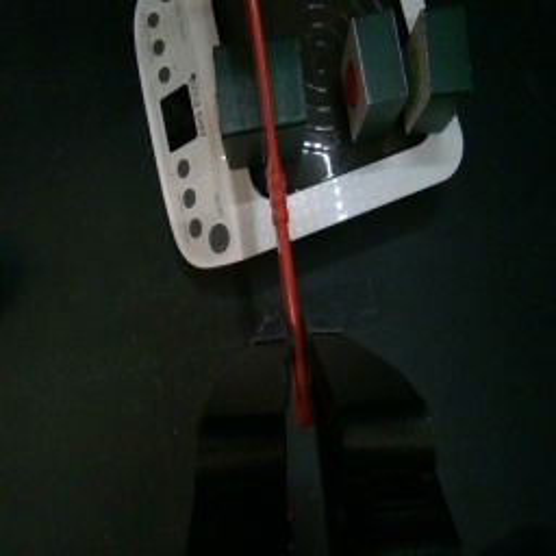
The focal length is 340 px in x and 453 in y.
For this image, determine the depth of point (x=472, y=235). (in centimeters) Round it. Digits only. 24
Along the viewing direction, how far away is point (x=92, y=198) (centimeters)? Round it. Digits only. 24
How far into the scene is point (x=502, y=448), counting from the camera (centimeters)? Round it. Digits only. 23
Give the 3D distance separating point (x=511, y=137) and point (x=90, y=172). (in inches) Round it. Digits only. 12
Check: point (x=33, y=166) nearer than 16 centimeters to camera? No.
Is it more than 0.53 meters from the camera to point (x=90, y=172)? No.
